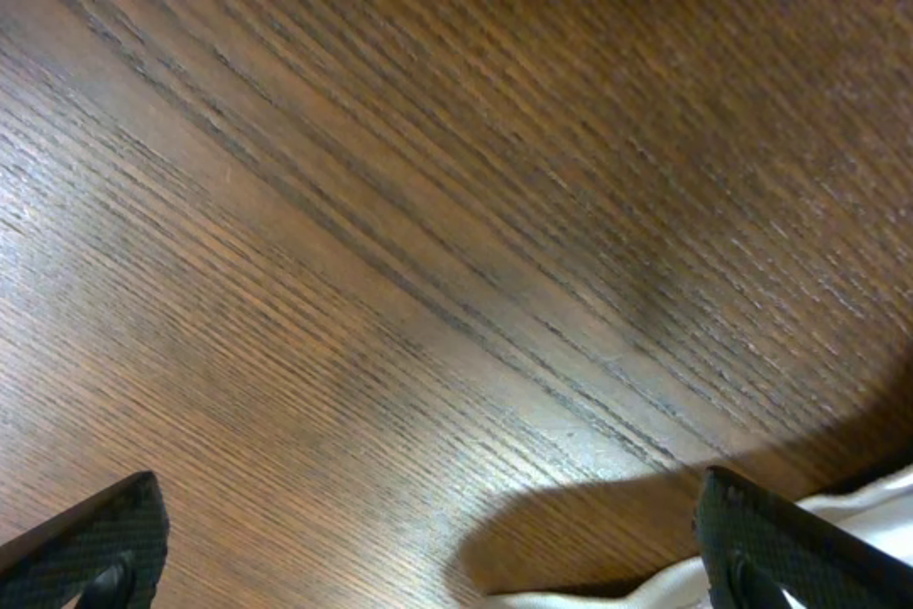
### sideways offset the white garment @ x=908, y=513 vs gripper
(Unit: cm) Round it. Tell me briefly.
11 cm right, approximately.

### Please report the up or down distance, in the wrist camera image, between the gripper's pointing line and the white garment. (Unit: cm) Round it. Answer in a sentence.
Shift 2 cm down to line up.

